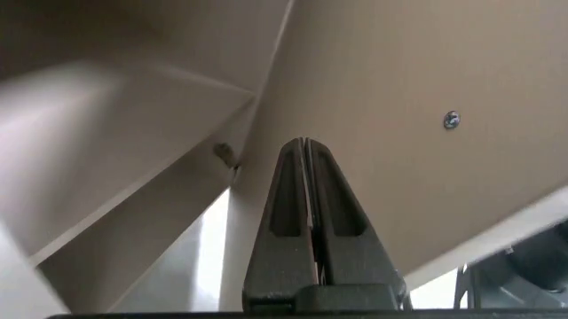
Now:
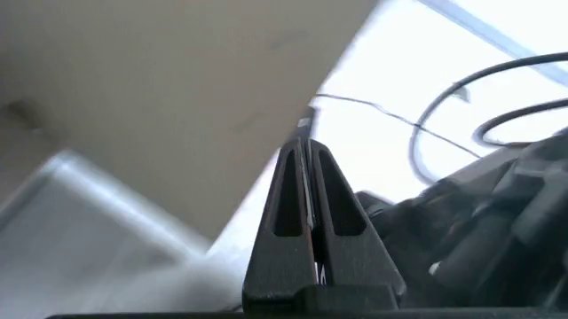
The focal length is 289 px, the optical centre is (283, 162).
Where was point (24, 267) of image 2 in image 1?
[174, 293]
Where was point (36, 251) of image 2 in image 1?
[185, 280]
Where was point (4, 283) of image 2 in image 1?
[158, 305]
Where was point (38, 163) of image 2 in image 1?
[211, 197]
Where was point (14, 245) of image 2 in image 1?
[169, 271]
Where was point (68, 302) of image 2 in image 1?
out of view
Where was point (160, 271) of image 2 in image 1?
out of view
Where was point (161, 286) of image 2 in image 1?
out of view
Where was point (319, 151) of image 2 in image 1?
on the gripper
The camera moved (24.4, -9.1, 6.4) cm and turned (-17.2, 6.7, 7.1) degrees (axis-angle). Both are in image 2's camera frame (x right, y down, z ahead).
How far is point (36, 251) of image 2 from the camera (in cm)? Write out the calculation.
Same point in image 1: (185, 280)
Lens distortion: small
With the camera's turn undone = (185, 280) rotated by (17.2, -6.7, -7.1) degrees = (165, 203)
Parallax in x = 165 − 36 = 129 px
Pixels from centre = 165 − 283 = -118 px
Depth = (focal length × move right − pixels from centre × move ahead) / parallax = (289 × 24.4 − (-118) × 6.4) / 129 = (7051.6 − (-755.2)) / 129 = 7806.8 / 129 = 60.5 cm
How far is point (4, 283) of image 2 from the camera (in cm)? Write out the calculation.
Same point in image 1: (158, 305)
Lens distortion: small
With the camera's turn undone = (158, 305) rotated by (17.2, -6.7, -7.1) degrees = (144, 228)
Parallax in x = 144 − 4 = 140 px
Pixels from centre = 144 − 283 = -139 px
Depth = (focal length × move right − pixels from centre × move ahead) / parallax = (289 × 24.4 − (-139) × 6.4) / 140 = (7051.6 − (-889.6)) / 140 = 7941.2 / 140 = 56.7 cm
